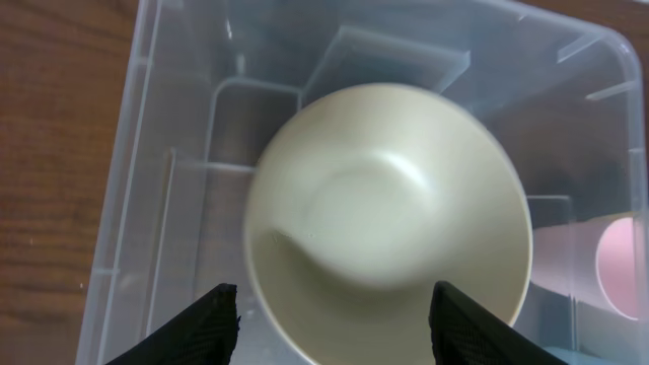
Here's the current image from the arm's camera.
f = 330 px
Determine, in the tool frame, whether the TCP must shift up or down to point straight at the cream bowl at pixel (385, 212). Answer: Down.
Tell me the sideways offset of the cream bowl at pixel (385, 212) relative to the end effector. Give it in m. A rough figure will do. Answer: Right: 0.04 metres.
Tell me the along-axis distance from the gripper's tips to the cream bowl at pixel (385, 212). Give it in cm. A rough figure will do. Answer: 14 centimetres.
